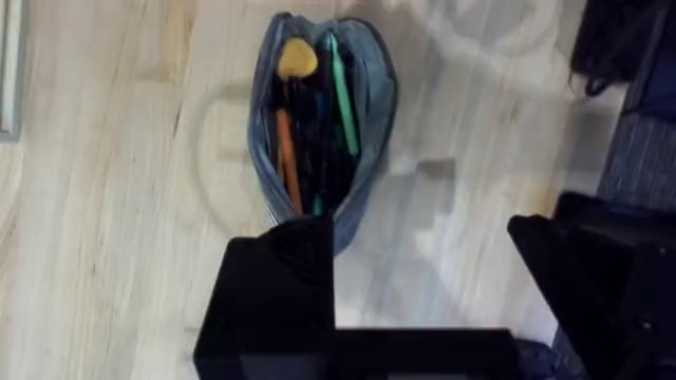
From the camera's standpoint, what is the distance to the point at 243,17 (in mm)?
372

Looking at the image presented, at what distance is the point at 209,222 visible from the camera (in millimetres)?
394

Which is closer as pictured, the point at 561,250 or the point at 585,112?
the point at 561,250

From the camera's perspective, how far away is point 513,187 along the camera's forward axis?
16.15 inches

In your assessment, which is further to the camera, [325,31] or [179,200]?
[179,200]

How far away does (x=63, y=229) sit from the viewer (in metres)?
0.386

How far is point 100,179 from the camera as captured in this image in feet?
1.255

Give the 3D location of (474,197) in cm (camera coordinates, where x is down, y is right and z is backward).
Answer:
(0.4, 14.9, -40.9)

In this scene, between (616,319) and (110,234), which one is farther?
(110,234)

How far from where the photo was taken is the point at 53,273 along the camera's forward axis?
391 millimetres

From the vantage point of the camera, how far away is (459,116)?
0.398 meters

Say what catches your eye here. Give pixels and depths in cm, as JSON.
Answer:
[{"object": "grey-blue bag", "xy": [369, 95], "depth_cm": 33.7}]

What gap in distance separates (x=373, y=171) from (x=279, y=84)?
4.90 inches

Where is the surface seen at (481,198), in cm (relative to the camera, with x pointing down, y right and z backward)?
(0.5, 15.6, -41.0)

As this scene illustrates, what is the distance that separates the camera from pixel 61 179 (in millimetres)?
380

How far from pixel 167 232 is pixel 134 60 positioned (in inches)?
6.73

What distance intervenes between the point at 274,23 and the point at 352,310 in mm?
292

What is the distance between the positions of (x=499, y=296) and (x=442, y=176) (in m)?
0.149
